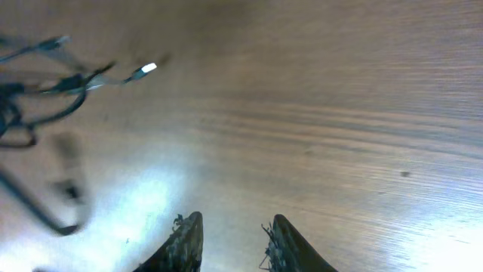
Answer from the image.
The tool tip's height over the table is 0.16 m.
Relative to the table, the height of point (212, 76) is 0.00 m.
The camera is 0.24 m above the table.
